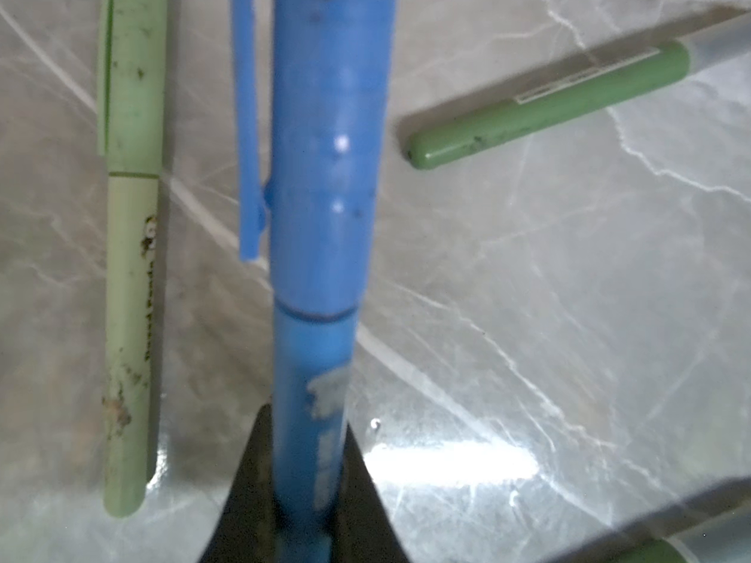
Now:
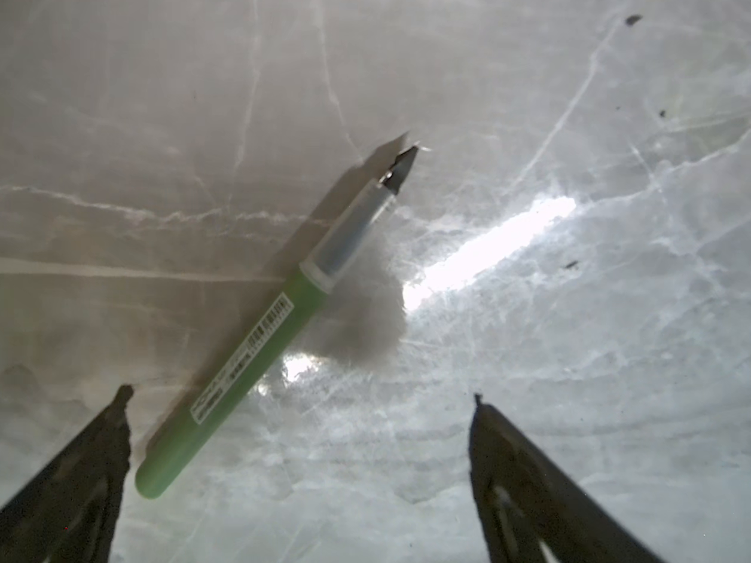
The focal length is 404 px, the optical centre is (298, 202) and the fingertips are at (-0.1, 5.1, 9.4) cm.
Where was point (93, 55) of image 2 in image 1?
[594, 266]
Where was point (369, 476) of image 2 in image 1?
out of view
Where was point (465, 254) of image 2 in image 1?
out of view
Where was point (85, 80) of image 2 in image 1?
[577, 280]
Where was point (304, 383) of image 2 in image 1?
out of view
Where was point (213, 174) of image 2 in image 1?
[626, 414]
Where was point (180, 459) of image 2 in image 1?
out of view
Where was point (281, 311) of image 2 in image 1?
out of view
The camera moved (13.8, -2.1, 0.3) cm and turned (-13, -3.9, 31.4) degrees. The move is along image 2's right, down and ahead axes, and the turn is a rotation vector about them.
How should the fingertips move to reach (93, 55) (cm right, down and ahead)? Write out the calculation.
Same point in image 1: (594, 266)
Lens distortion: small
With the camera's turn undone = (594, 266) rotated by (13, 3.9, -31.4) degrees = (613, -7)
Disparity in x = 613 - 93 = 520 px
Pixels from centre = 613 - 298 = 315 px
Depth = (focal length * move right - pixels from centre * move ahead) / disparity = (404 * 13.8 - 315 * 0.3) / 520 = (5575.2 - 94.5) / 520 = 5480.7 / 520 = 10.5 cm
Right of the camera: about -5.3 cm
Down from the camera: about -3.6 cm
From the fingertips = (right, down, depth) - fingertips = (-5.3, -3.6, 10.5) - (-0.1, 5.1, 9.4) = (-5.2, -8.7, 1.1) cm
Between the fingers? no
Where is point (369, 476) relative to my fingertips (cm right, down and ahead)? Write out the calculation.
Same point in image 1: out of view, so can't triangulate
Depth: about 13.2 cm
Right of the camera: about 2.3 cm
Down from the camera: about 8.4 cm
From the fingertips = (right, down, depth) - fingertips = (2.3, 8.4, 13.2) - (-0.1, 5.1, 9.4) = (2.4, 3.3, 3.8) cm
Between the fingers? no
